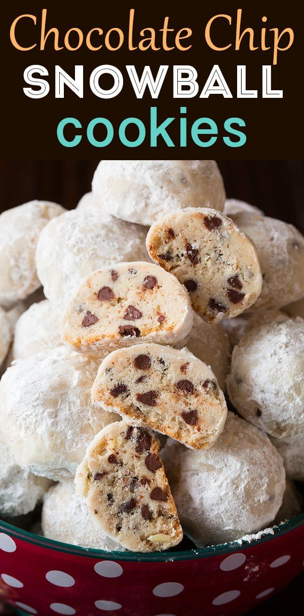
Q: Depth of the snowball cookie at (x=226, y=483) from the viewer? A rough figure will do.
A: 28 centimetres
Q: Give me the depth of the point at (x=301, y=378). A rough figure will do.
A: 29 centimetres
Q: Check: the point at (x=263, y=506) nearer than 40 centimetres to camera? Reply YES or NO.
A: YES
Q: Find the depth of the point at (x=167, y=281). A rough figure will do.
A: 29 centimetres
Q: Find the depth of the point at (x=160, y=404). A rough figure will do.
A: 28 centimetres
